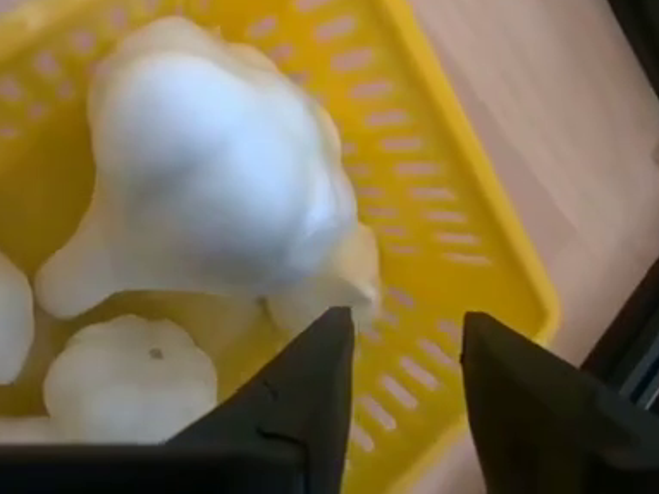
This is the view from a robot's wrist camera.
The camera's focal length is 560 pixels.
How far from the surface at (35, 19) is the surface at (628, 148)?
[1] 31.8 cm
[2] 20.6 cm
2
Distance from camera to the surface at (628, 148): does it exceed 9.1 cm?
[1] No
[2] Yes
2
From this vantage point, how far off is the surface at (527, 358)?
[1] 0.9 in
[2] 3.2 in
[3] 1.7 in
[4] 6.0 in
2
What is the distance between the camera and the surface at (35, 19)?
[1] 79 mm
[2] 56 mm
1
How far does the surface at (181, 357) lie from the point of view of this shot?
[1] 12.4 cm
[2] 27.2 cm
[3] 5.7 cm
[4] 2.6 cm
1
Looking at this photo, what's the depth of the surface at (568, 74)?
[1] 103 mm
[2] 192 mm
2
